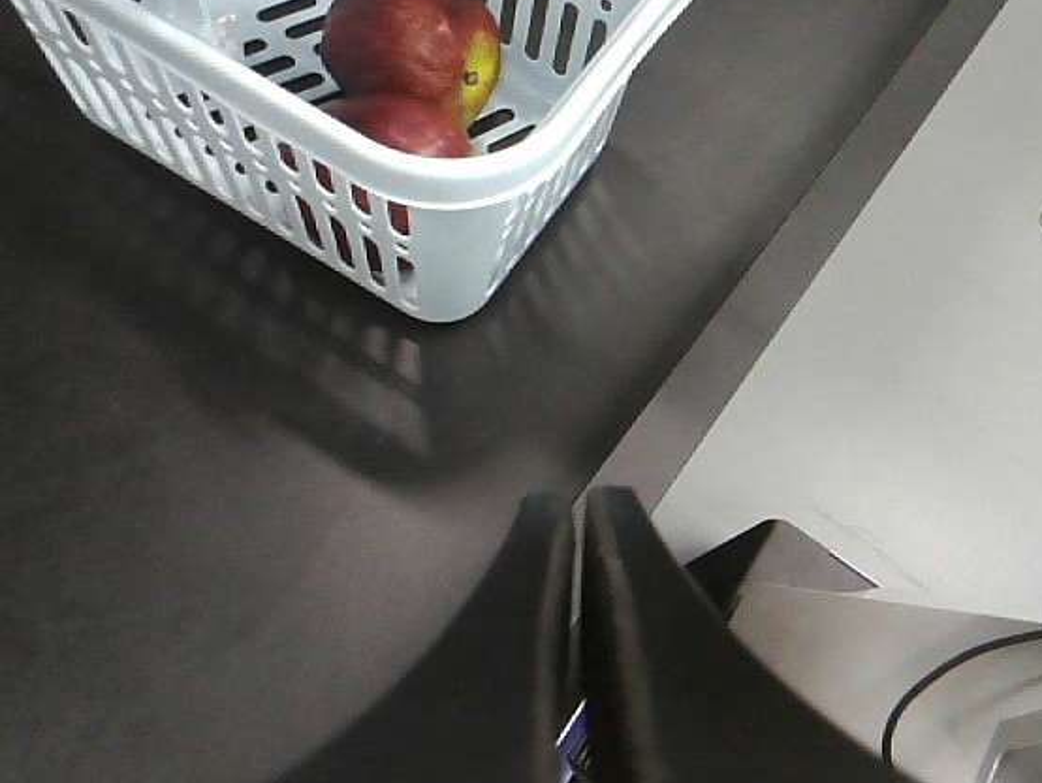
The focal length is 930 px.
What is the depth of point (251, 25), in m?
0.480
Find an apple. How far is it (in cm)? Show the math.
Position in the image: (424, 40)
Edges: (327, 20), (499, 66)
Apparent size = √((499 − 327)² + (66 − 20)²) = 178 px
Real size ≈ 8.0 cm
Distance = focal length × real size / apparent size = 930 × 8.0 / 178 = 41.8 cm
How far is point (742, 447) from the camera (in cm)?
121.8
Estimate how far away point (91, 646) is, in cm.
34.0
